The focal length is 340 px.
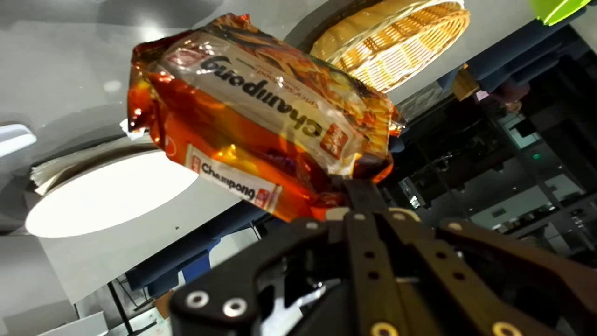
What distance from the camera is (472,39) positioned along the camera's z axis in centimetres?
74.8

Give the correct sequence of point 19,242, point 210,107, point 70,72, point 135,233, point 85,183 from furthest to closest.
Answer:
point 135,233 → point 19,242 → point 85,183 → point 70,72 → point 210,107

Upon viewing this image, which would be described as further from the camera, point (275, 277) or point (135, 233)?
point (135, 233)

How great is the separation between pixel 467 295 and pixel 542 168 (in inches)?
237.19

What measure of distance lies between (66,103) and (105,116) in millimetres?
44

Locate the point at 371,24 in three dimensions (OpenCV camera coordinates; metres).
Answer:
(0.075, -0.150, 0.360)

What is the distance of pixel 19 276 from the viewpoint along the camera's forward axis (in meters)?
0.414

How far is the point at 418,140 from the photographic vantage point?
6007mm

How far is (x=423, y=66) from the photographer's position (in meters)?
0.492

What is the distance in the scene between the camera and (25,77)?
251 mm

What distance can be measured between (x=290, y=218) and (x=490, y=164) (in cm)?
603.2

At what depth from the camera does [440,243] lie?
0.104 metres

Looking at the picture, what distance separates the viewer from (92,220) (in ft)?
1.536

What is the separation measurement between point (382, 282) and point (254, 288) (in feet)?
0.109

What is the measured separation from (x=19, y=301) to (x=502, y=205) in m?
6.075

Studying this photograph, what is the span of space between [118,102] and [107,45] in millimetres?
79

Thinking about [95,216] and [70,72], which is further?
[95,216]

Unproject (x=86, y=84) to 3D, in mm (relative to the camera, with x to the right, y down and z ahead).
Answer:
(-179, -70, 288)

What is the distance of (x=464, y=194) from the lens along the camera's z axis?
567.1cm

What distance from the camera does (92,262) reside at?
2.585ft

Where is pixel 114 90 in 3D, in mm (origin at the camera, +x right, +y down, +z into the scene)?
(-169, -71, 313)

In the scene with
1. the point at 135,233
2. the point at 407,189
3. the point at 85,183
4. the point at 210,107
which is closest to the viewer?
the point at 210,107

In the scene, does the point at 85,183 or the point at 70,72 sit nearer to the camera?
the point at 70,72
